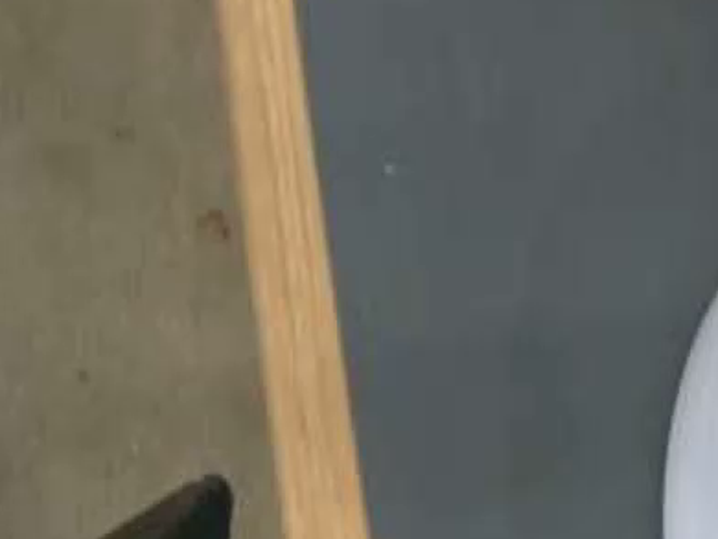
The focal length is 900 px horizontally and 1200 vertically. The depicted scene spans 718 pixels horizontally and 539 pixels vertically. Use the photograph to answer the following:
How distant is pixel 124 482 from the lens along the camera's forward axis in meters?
1.045

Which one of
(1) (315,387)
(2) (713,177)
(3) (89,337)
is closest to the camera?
(1) (315,387)

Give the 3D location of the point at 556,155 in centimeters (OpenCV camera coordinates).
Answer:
(7.0, -3.0, 31.1)

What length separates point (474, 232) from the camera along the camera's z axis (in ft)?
0.988

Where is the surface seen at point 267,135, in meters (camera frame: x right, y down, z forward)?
(-0.027, -0.031, 0.294)

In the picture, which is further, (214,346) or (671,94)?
(214,346)

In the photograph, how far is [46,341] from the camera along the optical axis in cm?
105.0

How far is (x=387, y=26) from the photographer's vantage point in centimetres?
30.4

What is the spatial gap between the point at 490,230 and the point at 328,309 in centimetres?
5.9

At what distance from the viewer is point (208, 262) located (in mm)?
1090

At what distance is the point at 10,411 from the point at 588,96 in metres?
0.866

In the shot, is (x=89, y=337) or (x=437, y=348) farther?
(x=89, y=337)

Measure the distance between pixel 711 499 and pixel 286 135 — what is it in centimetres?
15.7

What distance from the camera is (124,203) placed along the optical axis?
3.549 ft

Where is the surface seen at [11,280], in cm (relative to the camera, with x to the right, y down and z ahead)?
(-36.9, 1.3, 105.2)

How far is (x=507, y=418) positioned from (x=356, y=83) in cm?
9.6

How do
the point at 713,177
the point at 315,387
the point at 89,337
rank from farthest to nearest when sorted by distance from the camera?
1. the point at 89,337
2. the point at 713,177
3. the point at 315,387

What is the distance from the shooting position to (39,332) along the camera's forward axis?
1050 mm

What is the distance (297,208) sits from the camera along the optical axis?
0.292 meters

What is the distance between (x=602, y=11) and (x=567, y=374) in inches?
3.96

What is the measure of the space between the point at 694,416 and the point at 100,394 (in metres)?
0.868

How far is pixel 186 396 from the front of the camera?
1.067m

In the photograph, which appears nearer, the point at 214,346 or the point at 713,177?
the point at 713,177
